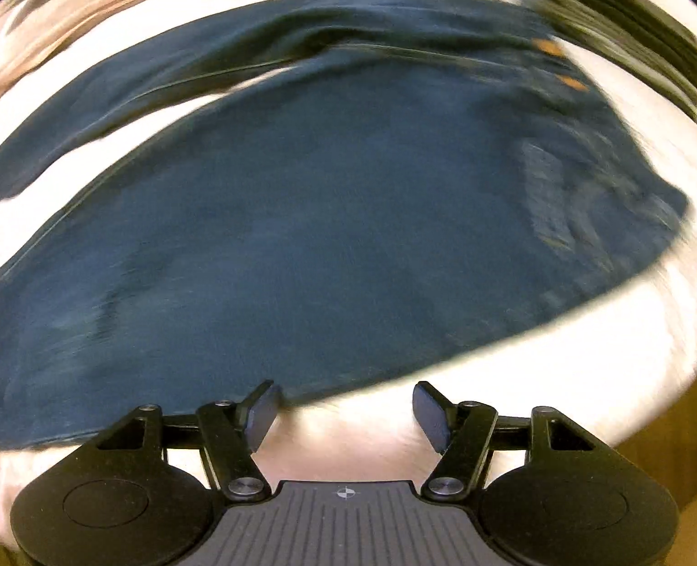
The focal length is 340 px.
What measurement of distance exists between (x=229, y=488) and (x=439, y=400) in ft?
0.248

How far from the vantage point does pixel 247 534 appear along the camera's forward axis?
39 mm

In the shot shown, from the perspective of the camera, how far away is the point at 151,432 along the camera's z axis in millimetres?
69

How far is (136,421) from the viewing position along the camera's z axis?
0.243 ft

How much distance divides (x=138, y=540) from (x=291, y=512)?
0.026 m

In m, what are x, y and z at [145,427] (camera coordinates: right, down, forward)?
(-0.053, 0.037, 0.072)

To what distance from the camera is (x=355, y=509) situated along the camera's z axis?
0.156 feet

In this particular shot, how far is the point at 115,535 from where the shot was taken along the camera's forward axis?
32mm

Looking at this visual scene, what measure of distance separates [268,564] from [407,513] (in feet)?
0.080

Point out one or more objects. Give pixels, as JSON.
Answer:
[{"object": "folded dark garment", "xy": [633, 32]}, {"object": "tan cloth", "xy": [50, 41]}, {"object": "jeans", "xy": [300, 210]}]

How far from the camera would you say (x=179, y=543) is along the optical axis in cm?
3.4

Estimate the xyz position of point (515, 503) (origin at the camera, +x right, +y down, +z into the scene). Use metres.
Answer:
(0.030, 0.038, 0.045)

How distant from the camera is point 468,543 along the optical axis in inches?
1.50

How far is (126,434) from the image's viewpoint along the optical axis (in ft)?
0.223

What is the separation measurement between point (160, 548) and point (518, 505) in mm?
58
